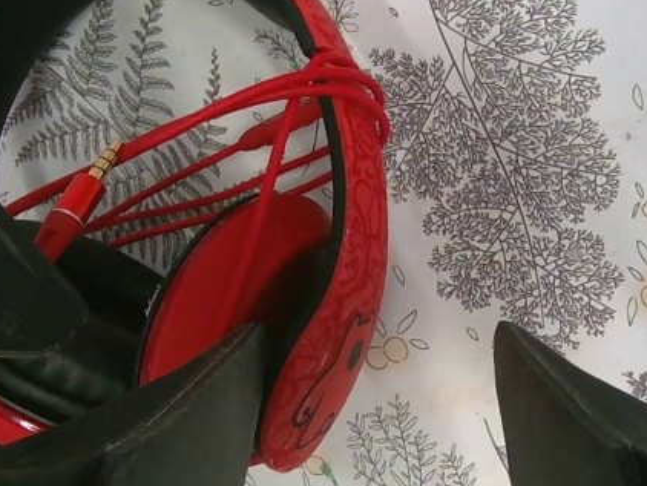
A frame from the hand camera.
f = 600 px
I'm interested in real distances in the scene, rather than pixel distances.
[INFO] the point at (644, 63) distance from the point at (49, 341): 18 centimetres
[INFO] distance from camera to the point at (518, 51): 19 centimetres
[INFO] nearer to lens (the point at (305, 124) / the point at (347, 341)): The point at (347, 341)
[INFO] depth to the point at (644, 63): 18 centimetres
